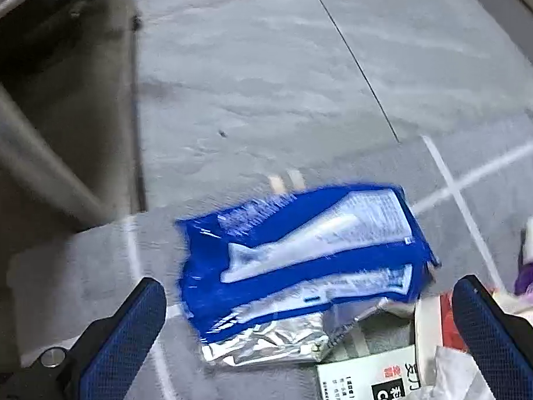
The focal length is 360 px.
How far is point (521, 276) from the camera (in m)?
0.230
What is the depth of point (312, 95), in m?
0.599
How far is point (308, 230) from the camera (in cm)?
20.9
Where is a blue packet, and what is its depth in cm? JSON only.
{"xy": [347, 243], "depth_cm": 20.6}
